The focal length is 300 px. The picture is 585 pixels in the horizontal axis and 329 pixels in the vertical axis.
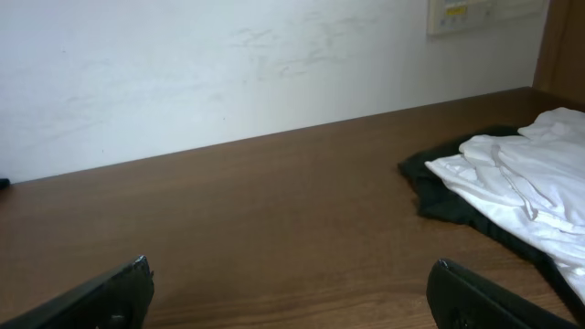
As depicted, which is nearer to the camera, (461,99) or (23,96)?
(23,96)

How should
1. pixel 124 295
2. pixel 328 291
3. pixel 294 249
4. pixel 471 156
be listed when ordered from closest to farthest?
pixel 124 295 < pixel 328 291 < pixel 294 249 < pixel 471 156

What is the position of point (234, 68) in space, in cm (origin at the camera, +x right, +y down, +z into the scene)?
(-10.6, -18.1, 56.6)

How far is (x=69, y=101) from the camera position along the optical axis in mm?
562

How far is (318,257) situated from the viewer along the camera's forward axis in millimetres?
321

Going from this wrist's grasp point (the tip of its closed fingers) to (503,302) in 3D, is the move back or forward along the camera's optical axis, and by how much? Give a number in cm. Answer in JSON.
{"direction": "back", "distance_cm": 3.1}

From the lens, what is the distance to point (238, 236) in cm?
37.1

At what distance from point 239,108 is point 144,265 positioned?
0.534 metres

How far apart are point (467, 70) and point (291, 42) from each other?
14.80 inches

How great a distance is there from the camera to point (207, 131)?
0.618 metres

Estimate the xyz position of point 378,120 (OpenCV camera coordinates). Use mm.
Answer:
(183, -89, 608)

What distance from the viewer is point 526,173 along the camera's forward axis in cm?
35.5

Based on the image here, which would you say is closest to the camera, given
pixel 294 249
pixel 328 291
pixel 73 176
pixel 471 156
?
pixel 328 291

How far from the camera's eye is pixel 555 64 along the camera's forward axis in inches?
23.41

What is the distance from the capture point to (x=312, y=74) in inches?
23.07

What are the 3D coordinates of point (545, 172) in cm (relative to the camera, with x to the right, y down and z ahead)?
(30.5, 1.0, 35.0)

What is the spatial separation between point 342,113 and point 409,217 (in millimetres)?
330

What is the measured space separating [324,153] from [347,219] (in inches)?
7.09

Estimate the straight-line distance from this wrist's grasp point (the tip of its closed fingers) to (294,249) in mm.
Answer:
249

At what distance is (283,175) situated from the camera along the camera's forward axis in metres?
0.479

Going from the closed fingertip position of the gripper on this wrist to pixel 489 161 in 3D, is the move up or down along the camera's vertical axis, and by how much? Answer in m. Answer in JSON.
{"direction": "up", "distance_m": 0.038}

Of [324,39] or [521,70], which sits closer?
[324,39]

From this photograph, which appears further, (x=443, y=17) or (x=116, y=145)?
(x=116, y=145)

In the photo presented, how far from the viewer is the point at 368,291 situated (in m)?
0.276

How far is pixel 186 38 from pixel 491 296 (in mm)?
579

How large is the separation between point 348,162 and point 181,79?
35.1cm

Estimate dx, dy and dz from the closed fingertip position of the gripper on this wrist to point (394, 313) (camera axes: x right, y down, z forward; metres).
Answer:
(0.090, 0.094, 0.159)
